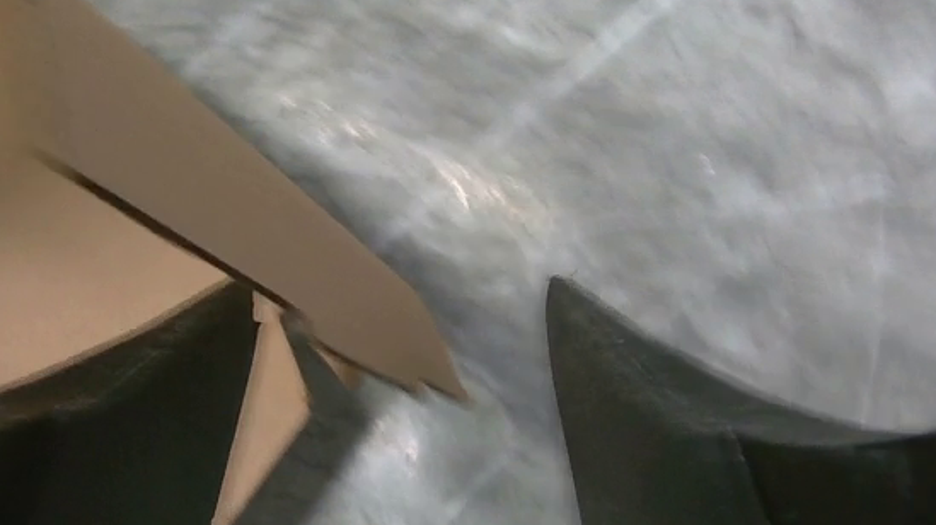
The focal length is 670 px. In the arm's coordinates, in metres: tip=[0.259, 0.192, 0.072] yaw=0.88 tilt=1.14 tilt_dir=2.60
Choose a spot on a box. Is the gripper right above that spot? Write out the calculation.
Box: pixel (58, 200)
Going straight down, the gripper lands at: (467, 315)
Offset right in the picture ≈ -0.162 m
Offset up in the picture ≈ 0.047 m
Picture right, in the arm's axes = (cos(yaw), sin(yaw)) = (cos(0.88), sin(0.88)) = (0.637, 0.771)
Picture up, in the arm's axes = (-sin(yaw), cos(yaw)) = (-0.771, 0.637)
Move = offset right × picture right + offset up × picture up = -0.162 × (0.637, 0.771) + 0.047 × (-0.771, 0.637) = (-0.139, -0.095) m
New position = tip + move = (0.259, 0.192) + (-0.139, -0.095) = (0.120, 0.097) m
Distance to move = √((-0.139)² + (-0.095)²) = 0.168 m
Lined up (within 0.02 m)? 0.168 ≥ 0.02, so no
